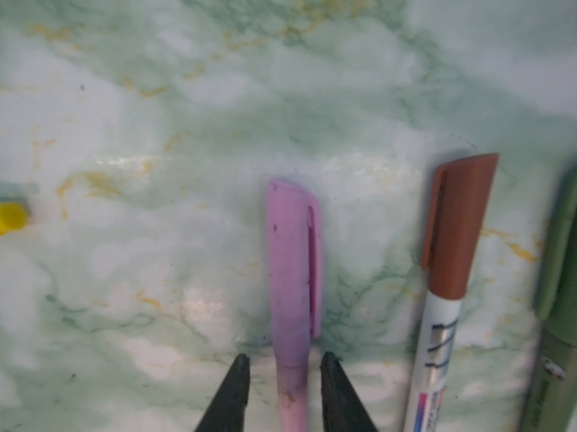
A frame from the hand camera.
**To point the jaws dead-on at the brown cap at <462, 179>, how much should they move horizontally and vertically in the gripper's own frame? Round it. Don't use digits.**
Right: five centimetres; up: seven centimetres.

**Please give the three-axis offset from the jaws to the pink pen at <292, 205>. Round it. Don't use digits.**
Right: zero centimetres; up: six centimetres; forward: one centimetre.

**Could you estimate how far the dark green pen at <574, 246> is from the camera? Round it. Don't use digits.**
Eight centimetres.

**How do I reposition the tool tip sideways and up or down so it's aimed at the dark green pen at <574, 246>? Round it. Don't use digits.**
Right: nine centimetres; up: five centimetres.

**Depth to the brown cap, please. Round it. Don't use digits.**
Seven centimetres.

